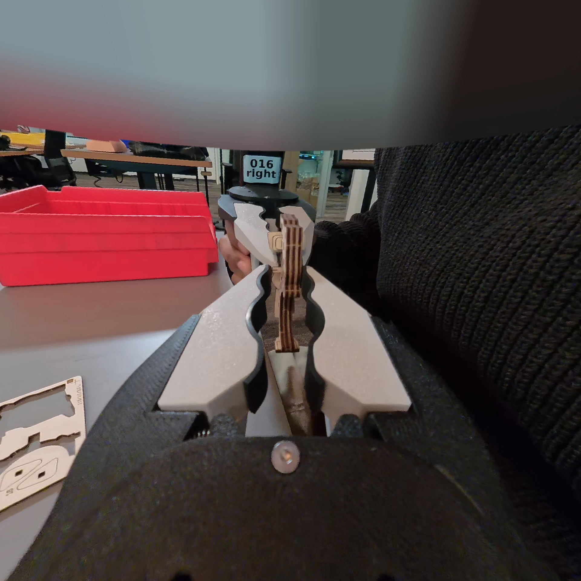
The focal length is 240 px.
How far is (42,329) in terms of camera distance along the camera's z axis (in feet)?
0.89

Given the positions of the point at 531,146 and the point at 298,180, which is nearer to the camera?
the point at 531,146

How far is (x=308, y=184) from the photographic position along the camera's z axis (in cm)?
437.7

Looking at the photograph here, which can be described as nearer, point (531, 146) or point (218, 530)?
point (218, 530)

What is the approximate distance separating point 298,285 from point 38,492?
0.668 feet

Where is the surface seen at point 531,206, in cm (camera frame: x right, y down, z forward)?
(11.6, -4.0, 11.7)

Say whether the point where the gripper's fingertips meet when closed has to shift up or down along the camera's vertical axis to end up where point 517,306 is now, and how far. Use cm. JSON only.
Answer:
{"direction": "down", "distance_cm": 2.2}

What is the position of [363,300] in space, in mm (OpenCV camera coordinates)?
(106, 15, 353)

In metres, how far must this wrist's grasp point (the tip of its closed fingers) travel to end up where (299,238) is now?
0.03

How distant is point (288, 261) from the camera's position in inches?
5.21

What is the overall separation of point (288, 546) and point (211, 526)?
0.01 metres

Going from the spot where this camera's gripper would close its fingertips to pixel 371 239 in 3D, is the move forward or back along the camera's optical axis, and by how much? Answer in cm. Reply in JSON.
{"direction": "forward", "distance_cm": 20.5}

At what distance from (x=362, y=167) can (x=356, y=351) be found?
760mm

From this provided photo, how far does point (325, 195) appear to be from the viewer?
3977 mm

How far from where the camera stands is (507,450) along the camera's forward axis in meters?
0.15

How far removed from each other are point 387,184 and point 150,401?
0.26m

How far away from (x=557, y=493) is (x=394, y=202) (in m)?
0.21

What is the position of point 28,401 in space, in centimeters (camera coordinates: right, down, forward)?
(-21.3, 9.0, 19.8)

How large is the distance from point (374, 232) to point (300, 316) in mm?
171

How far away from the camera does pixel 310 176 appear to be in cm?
439.5

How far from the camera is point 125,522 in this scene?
42 millimetres

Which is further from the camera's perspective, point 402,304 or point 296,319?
point 296,319

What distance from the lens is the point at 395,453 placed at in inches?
2.00

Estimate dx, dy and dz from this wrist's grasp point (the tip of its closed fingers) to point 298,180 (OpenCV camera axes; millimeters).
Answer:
(145, -1970, 4257)

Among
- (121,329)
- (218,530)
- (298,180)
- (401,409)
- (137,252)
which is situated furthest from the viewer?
(298,180)

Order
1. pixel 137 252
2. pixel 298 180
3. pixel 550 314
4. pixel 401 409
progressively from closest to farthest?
pixel 401 409 → pixel 550 314 → pixel 137 252 → pixel 298 180

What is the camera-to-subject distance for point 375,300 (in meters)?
0.34
